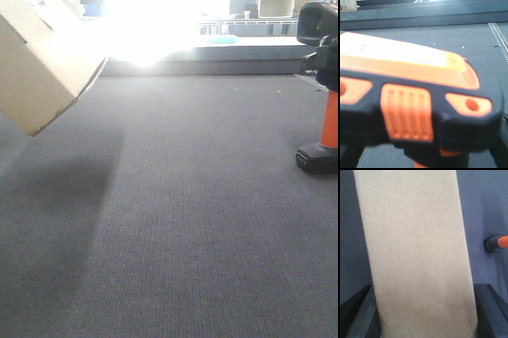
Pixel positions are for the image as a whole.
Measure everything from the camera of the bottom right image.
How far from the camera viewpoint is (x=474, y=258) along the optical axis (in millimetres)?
444

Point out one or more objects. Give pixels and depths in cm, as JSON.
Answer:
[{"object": "package", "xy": [416, 254], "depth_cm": 8.1}]

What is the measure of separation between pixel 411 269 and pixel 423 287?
10mm

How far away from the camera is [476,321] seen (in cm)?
8.0

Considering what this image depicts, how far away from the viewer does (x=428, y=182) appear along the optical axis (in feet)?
0.26

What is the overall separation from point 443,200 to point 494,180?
0.52 metres

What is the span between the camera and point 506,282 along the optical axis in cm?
52.2

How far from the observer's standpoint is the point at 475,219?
17.91 inches

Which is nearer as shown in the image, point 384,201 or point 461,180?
point 384,201

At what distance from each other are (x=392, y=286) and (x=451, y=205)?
0.05 m

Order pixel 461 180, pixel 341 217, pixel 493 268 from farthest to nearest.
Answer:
1. pixel 493 268
2. pixel 461 180
3. pixel 341 217

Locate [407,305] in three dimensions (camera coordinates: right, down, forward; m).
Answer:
(-0.007, 0.024, 0.080)

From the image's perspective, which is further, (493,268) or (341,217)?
(493,268)

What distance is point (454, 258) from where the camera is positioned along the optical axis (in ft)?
0.27

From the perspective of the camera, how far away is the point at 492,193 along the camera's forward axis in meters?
0.51

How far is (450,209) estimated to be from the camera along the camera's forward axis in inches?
3.19

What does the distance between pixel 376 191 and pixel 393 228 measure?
0.061 ft

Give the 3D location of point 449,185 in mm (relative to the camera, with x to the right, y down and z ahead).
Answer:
(12, -32, 81)
